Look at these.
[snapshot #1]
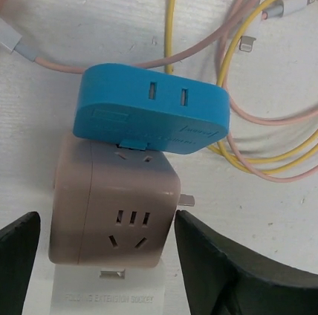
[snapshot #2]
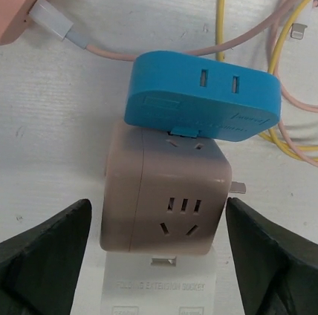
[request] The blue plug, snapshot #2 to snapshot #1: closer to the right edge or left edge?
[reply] left edge
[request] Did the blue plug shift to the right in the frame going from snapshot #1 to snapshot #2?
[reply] yes
